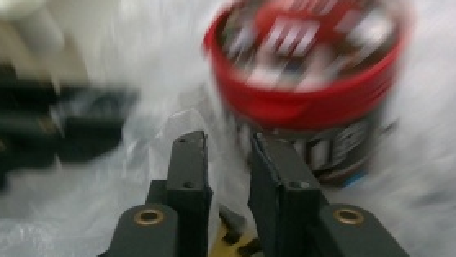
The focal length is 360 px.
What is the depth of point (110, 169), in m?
0.183
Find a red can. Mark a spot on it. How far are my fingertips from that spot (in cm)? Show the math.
Where the fingertips would meet: pixel (236, 170), depth ≈ 11.2 cm
Red can: pixel (306, 40), depth ≈ 12.7 cm
Ahead = object depth - fingertip depth = 12.7 - 11.2 = 1.5 cm
Right of the fingertips ≈ 2.6 cm
Down from the fingertips ≈ -4.6 cm
Straight-line distance = √(ahead² + right² + down²) = √(1.5² + 2.6² + (-4.6)²) = 5.5 cm
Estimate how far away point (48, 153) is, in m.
0.132
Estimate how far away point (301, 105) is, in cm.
10.8
